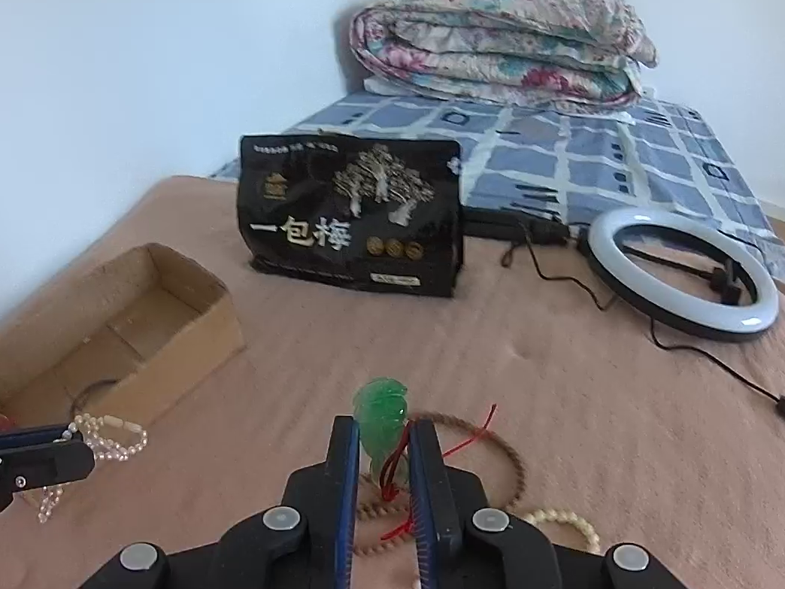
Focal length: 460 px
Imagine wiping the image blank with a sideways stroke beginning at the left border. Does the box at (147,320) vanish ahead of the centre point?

Yes

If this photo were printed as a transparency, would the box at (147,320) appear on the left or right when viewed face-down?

Right

